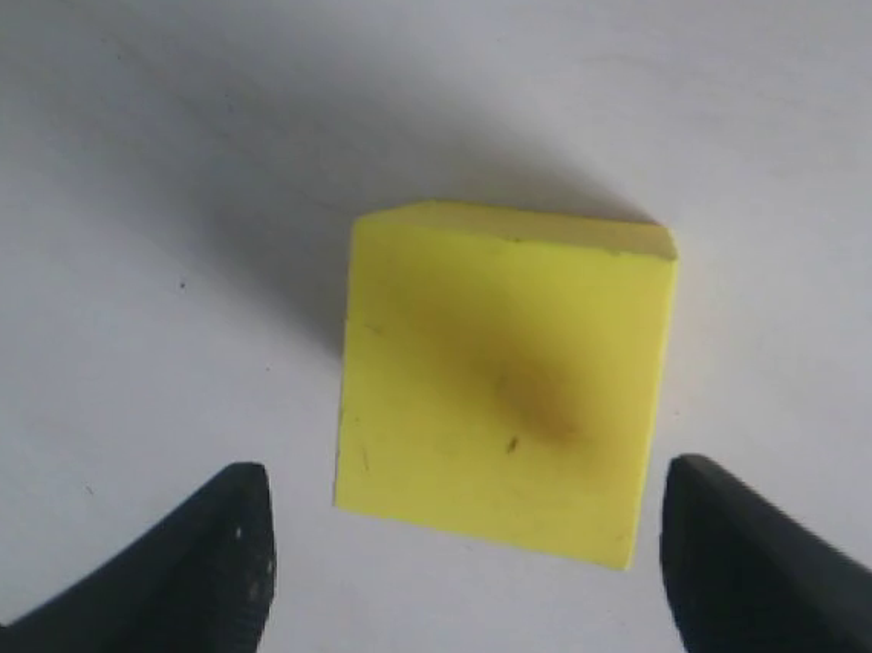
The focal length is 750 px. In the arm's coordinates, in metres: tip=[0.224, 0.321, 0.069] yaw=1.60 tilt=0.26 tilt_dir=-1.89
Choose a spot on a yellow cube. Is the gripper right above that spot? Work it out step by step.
Yellow cube: at (507, 331)
Where the gripper would land: (496, 448)
Gap right in the picture: about 0.001 m
Gap up in the picture: about 0.022 m
Picture right, in the arm's axes = (cos(yaw), sin(yaw)) = (cos(1.60), sin(1.60)) = (-0.029, 1.000)
Picture up, in the arm's axes = (-sin(yaw), cos(yaw)) = (-1.000, -0.029)
Move = gap right * picture right + gap up * picture up = 0.001 * (-0.029, 1.000) + 0.022 * (-1.000, -0.029) = (-0.022, 0.000) m
Target = tip + move = (0.224, 0.321) + (-0.022, 0.000) = (0.202, 0.321) m
Length of the move = sqrt((-0.022)^2 + 0.000^2) = 0.022 m
Lined up (within 0.02 m)? 0.022 >= 0.02, so no
